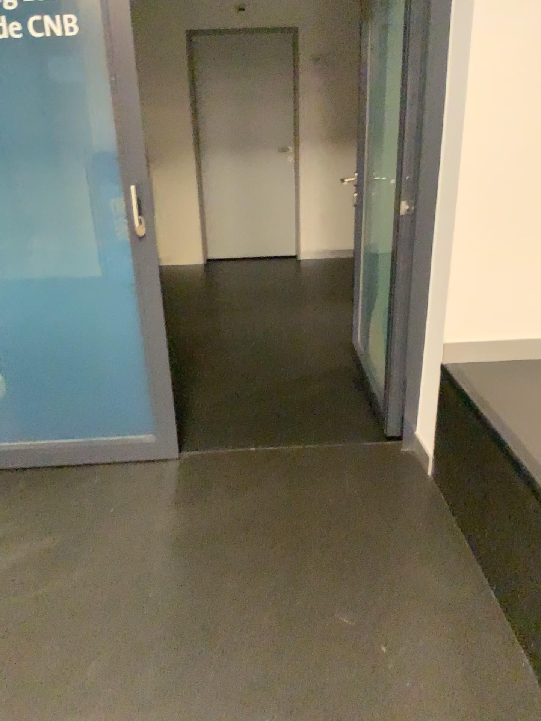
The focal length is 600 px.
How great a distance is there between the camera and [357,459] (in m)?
2.52

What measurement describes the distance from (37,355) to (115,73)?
1124mm

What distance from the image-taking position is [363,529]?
6.88 feet

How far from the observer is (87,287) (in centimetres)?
229

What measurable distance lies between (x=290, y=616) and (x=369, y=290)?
1858mm

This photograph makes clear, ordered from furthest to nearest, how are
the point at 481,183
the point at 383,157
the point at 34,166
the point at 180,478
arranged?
the point at 383,157
the point at 180,478
the point at 34,166
the point at 481,183

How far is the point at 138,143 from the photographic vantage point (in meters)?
2.05

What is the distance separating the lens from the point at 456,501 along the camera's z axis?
6.89ft

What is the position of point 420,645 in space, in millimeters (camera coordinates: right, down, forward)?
(414, 803, 1656)

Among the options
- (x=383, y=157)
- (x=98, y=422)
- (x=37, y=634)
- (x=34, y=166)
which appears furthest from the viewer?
(x=383, y=157)

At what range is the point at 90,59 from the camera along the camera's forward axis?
6.59 feet

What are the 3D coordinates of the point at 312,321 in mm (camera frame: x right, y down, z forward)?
(307, -223, 4262)

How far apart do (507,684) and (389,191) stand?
85.2 inches

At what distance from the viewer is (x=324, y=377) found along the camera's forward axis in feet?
11.0

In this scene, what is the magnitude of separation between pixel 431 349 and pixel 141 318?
3.58ft

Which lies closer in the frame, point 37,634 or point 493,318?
point 37,634

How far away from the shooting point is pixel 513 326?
7.09 ft

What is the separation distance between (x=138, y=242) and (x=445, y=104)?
1.12 metres

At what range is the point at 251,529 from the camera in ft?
6.95

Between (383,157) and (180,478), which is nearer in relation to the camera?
(180,478)

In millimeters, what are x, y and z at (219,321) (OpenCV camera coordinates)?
(-351, -224, 4277)

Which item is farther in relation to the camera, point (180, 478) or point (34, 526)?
point (180, 478)

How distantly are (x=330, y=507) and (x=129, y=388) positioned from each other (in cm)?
93
